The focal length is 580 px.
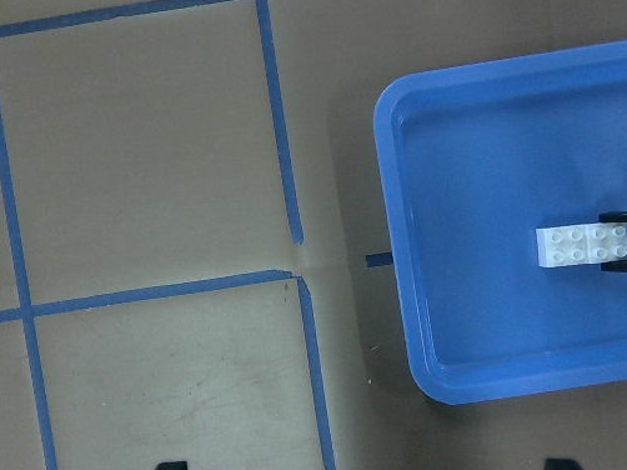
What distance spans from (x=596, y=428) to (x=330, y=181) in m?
0.310

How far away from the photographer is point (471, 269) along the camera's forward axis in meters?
0.487

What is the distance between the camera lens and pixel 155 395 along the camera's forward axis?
0.501 m

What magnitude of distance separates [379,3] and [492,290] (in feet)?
0.858

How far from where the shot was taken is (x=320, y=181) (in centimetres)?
49.5

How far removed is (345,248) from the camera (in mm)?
494

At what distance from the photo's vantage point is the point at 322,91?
496mm

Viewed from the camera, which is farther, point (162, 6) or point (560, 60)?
point (162, 6)

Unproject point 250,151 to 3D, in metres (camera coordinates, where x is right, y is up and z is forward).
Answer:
(-0.054, 0.071, 0.498)

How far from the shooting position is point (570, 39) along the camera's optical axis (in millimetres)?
487

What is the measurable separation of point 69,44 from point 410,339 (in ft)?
1.251

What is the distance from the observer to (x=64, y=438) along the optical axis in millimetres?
504

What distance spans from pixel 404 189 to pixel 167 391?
26.8 cm

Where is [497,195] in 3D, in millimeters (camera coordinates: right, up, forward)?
(156, 33, 487)

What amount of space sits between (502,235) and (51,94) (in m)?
0.404

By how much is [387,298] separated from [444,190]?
103 mm

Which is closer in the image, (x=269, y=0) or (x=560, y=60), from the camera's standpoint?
(x=560, y=60)

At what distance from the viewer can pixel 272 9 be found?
498mm

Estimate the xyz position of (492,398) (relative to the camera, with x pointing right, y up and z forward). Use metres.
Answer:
(0.144, -0.131, 0.457)

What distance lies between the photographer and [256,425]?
49.7 centimetres
